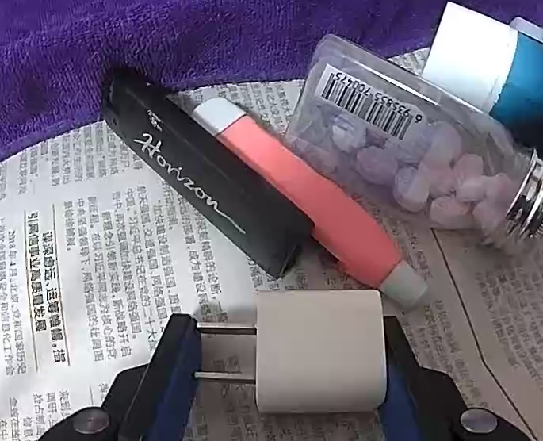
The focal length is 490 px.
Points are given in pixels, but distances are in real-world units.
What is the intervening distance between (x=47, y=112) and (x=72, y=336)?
0.238 ft

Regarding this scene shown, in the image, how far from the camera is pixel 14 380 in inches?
4.67

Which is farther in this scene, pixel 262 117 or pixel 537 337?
pixel 262 117

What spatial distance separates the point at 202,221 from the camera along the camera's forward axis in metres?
0.14

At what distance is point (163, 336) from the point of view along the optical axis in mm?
106

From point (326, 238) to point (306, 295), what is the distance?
0.03 metres

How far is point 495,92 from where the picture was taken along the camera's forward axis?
0.465 feet

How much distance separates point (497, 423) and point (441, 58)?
0.11 meters

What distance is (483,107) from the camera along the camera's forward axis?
0.15 m

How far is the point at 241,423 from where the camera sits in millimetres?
117

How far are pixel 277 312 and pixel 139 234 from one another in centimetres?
5.7

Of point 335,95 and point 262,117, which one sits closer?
point 335,95

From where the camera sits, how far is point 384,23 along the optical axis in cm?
16.0

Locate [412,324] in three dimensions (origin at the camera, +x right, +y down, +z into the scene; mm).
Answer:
(39, 29, 131)

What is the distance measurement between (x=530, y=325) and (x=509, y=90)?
0.07 meters

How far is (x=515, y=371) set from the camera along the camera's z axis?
123mm

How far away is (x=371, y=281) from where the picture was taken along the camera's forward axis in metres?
0.13

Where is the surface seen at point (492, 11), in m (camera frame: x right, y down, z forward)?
(0.090, -0.085, 0.171)

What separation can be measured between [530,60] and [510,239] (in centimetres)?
6.1

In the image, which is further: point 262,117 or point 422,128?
point 262,117

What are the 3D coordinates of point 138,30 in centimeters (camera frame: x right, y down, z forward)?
(-4.0, -5.6, 13.4)
